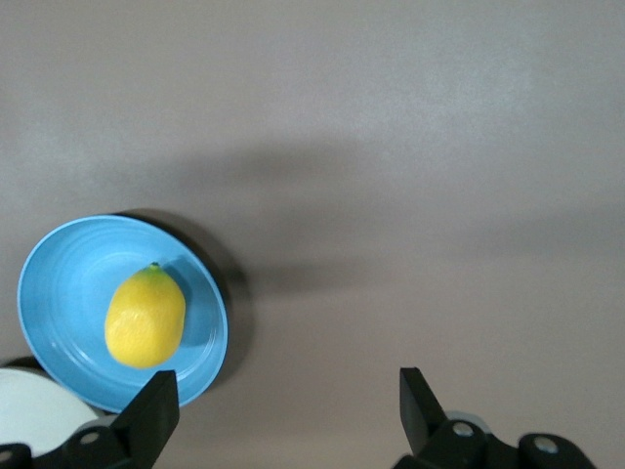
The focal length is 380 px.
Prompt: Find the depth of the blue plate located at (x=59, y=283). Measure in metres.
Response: 0.354

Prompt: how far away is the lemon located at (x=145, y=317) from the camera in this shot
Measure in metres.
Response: 0.300

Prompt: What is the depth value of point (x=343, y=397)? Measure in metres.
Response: 0.369

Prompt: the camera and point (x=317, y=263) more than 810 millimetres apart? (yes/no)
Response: no

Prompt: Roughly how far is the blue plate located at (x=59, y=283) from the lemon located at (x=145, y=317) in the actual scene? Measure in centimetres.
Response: 12.1

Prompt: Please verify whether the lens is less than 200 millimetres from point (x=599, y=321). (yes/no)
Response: no

